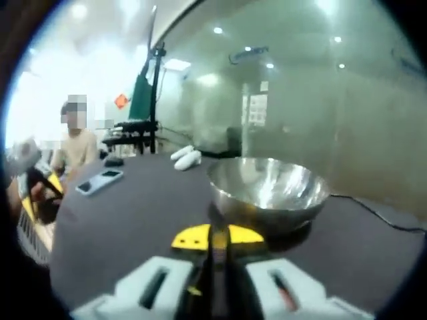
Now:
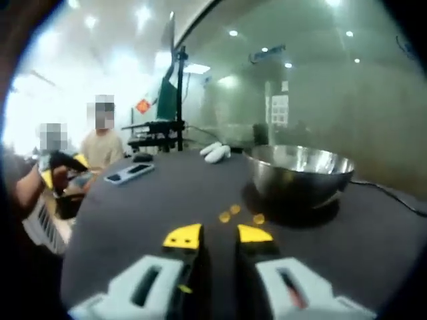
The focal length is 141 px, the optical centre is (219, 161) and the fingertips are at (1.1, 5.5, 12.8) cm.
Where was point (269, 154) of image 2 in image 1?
[237, 169]
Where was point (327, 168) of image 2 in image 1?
[297, 188]
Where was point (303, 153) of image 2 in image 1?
[274, 168]
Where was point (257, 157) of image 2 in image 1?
[223, 174]
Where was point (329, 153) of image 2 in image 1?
[302, 168]
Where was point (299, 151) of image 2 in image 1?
[269, 164]
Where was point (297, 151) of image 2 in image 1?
[267, 164]
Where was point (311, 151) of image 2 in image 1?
[282, 167]
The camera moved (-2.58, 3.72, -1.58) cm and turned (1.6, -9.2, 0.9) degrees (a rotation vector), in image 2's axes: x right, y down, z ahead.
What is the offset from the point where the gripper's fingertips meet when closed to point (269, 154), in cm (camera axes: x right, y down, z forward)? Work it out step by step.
Same point in image 1: (237, 169)
Lens distortion: small
Corrected for the turn = (237, 169) rotated by (-1.6, 9.2, -0.9) degrees = (261, 173)
Parallax in y = 173 − 154 = 19 px
Pixels from centre = 173 − 161 = 12 px
Depth = (focal length × move down − pixels from centre × move ahead) / parallax = (141 × 3.72 − 12 × (-1.58)) / 19 = (524.52 − (-18.96)) / 19 = 543.48 / 19 = 28.6 cm
Right of the camera ≈ 10.8 cm
Down from the camera ≈ -1.6 cm
Offset = (right, down, depth) − fingertips = (10.8, -1.6, 28.6) − (1.1, 5.5, 12.8) = (9.7, -7.1, 15.8) cm
Would closing now pinch that exact spot? no
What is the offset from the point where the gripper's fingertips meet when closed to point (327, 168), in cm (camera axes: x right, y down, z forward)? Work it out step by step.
Same point in image 1: (297, 188)
Lens distortion: too large to triangulate
Estimated depth ≈ 21.0 cm
Right of the camera ≈ 20.6 cm
Down from the camera ≈ 1.2 cm
Offset = (right, down, depth) − fingertips = (20.6, 1.2, 21.0) − (1.1, 5.5, 12.8) = (19.5, -4.3, 8.2) cm
Would closing now pinch that exact spot? no
